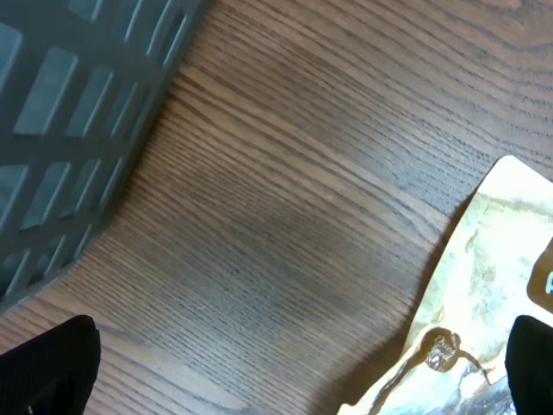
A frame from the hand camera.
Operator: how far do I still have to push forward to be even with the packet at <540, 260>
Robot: ~9.6 centimeters
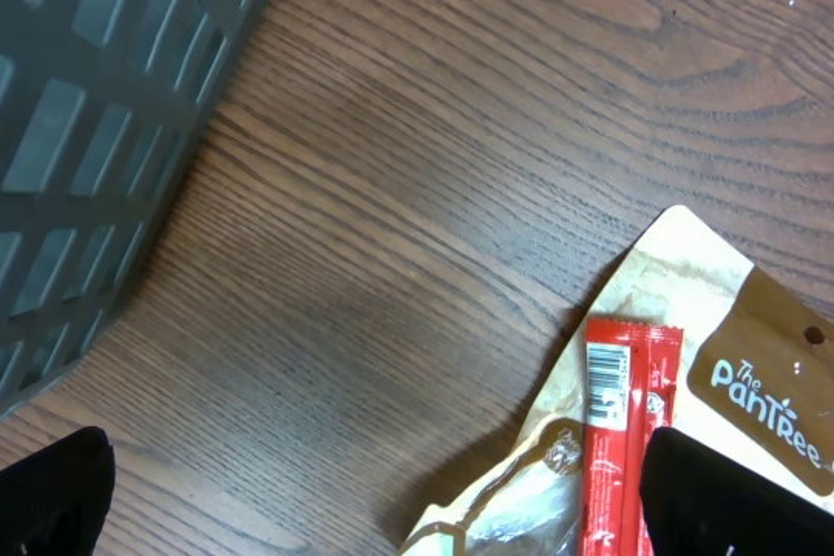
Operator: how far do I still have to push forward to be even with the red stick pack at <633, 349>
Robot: ~9.1 centimeters
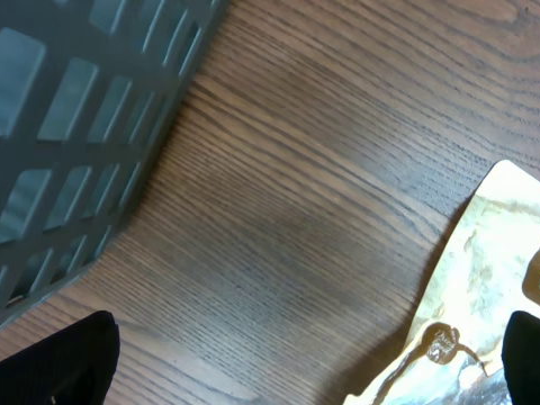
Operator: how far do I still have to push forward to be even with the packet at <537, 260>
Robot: ~9.6 centimeters
